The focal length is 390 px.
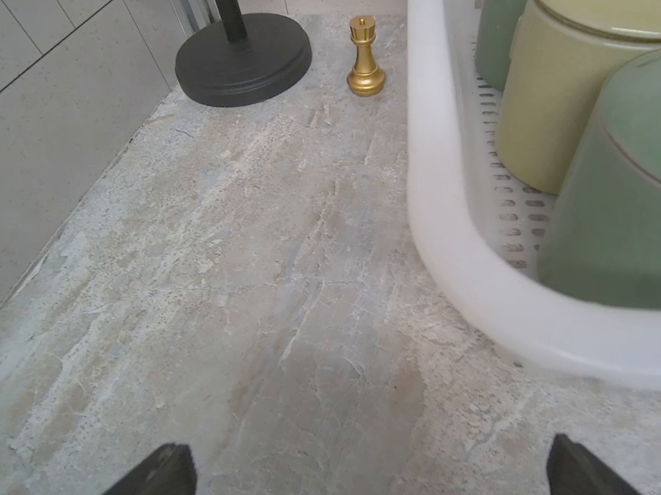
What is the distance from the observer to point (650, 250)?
10.7 centimetres

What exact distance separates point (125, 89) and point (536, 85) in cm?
31.4

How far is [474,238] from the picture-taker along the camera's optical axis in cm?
7.6

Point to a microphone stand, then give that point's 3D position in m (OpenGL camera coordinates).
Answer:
(242, 59), at (-0.068, 0.139, -0.311)

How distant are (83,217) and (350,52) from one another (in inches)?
8.81

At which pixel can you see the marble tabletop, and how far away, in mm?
(224, 263), 219 mm

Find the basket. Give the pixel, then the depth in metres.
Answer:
(425, 144), 0.094 metres

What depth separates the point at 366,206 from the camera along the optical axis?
222 millimetres

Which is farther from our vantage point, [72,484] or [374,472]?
[72,484]

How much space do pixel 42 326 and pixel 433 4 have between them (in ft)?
0.768

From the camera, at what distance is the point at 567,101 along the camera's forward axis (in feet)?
0.532

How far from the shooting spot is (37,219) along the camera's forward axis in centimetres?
29.1

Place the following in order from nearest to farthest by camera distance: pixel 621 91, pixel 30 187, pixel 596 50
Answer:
pixel 621 91
pixel 596 50
pixel 30 187

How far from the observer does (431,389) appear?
0.161 m

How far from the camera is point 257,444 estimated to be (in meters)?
0.164

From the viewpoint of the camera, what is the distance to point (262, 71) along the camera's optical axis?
0.298 meters

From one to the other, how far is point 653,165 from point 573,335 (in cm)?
6.5

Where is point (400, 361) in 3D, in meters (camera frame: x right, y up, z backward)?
(0.032, -0.047, -0.170)

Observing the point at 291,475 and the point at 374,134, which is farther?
the point at 374,134

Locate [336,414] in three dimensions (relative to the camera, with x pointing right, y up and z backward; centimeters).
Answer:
(0.4, -6.5, -16.4)
